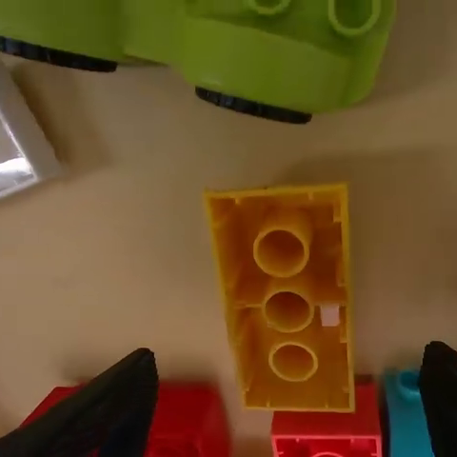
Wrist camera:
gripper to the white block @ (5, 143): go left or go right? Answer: left
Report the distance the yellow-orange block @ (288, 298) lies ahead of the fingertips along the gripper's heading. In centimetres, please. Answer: 1.3 cm
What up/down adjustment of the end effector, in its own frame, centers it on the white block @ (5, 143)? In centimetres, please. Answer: 4.9 cm up
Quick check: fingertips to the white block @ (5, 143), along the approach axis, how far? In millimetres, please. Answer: 34 mm
